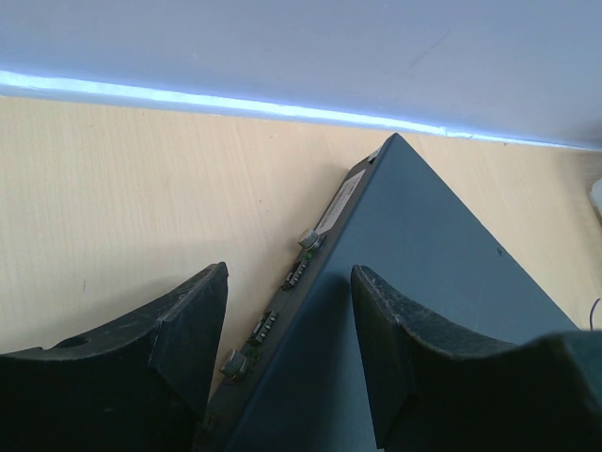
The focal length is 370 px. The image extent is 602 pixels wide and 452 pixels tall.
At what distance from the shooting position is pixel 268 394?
0.120 meters

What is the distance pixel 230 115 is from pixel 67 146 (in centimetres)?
8.1

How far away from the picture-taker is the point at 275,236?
192 mm

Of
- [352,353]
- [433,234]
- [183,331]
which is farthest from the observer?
[433,234]

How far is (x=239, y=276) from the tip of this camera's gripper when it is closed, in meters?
0.035

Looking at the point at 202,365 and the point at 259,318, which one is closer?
the point at 202,365

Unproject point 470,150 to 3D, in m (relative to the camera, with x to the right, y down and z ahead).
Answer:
(0.154, -0.075, 0.337)

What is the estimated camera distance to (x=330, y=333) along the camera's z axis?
140mm

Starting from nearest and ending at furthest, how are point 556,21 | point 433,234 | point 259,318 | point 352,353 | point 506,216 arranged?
point 352,353
point 259,318
point 433,234
point 556,21
point 506,216

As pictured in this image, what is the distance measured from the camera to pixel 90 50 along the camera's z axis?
15.3 centimetres

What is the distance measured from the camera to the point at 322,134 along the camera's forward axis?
235mm

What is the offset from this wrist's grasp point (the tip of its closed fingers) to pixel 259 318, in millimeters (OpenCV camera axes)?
(-15, 25, 23)

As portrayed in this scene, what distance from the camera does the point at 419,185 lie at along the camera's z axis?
0.203 metres

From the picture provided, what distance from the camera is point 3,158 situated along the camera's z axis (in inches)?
5.42

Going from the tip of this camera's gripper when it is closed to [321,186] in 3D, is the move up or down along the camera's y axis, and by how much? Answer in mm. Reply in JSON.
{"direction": "up", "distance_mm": 43}

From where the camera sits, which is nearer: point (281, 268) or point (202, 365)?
point (202, 365)

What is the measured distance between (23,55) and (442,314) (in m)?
0.215

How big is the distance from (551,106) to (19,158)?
0.417 meters

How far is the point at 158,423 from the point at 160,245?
0.090 metres

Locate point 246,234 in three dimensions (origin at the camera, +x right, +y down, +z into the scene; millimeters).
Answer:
(-28, 2, 183)

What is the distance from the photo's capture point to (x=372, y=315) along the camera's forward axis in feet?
0.349

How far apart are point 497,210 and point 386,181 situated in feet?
0.629

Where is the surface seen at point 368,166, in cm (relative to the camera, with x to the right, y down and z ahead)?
(3.5, -3.5, 20.1)

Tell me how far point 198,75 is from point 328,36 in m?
0.069

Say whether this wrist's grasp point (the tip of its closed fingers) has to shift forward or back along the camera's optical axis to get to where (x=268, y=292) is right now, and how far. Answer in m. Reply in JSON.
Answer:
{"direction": "forward", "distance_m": 0.030}

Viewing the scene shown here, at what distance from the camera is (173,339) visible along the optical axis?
0.091 metres
